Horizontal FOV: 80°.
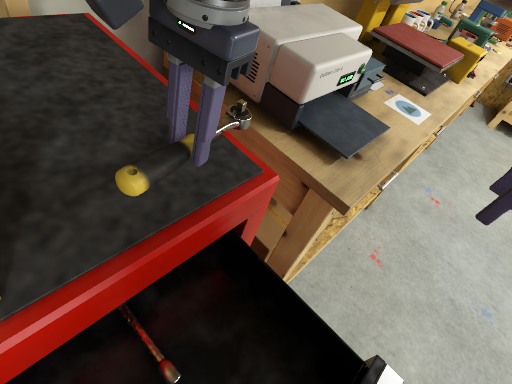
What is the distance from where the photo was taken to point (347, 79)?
78.5 centimetres

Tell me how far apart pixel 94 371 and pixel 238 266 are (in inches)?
8.82

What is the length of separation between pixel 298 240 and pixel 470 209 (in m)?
2.08

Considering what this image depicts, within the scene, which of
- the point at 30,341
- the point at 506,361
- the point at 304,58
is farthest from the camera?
the point at 506,361

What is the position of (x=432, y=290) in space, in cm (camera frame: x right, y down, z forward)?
(96.1, 53.6, 167.3)

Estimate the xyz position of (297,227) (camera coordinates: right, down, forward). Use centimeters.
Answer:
(10.4, 8.9, 77.0)

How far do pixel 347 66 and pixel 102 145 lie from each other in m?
0.59

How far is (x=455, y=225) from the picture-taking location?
2.10 meters

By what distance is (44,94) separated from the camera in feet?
1.35

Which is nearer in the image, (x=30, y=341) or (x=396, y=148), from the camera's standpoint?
(x=30, y=341)

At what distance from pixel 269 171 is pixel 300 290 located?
1.17m

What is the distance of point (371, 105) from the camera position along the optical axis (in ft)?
3.17

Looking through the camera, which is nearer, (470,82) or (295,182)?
(295,182)

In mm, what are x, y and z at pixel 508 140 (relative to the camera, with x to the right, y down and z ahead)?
(2694, -550, 3279)

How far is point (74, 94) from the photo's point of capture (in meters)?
0.43

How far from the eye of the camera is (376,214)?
6.440 ft

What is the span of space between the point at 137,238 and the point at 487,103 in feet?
15.49

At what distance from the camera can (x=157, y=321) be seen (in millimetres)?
402

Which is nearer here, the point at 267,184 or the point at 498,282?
the point at 267,184

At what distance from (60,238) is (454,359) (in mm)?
1761

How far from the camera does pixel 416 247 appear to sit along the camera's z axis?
1860 mm

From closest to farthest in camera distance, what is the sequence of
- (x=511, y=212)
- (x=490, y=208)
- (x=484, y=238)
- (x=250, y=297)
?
(x=490, y=208) < (x=250, y=297) < (x=484, y=238) < (x=511, y=212)

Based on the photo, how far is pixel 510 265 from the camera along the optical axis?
77.62 inches
